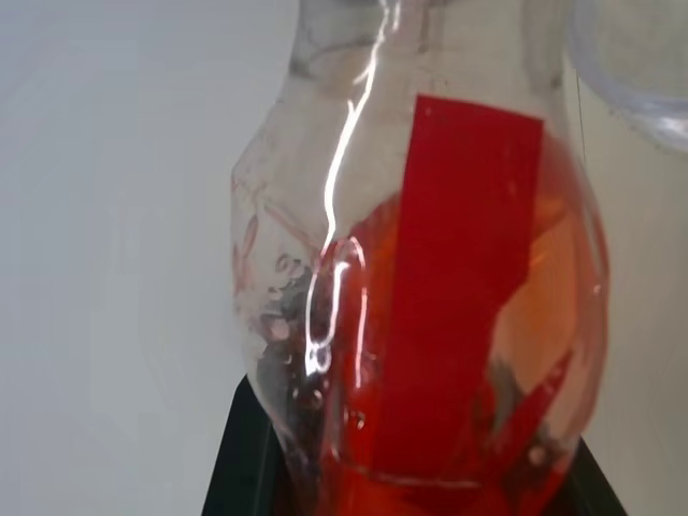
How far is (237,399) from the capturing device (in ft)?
0.22

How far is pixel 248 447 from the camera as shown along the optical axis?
6.1 centimetres

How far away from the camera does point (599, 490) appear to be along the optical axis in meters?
0.07
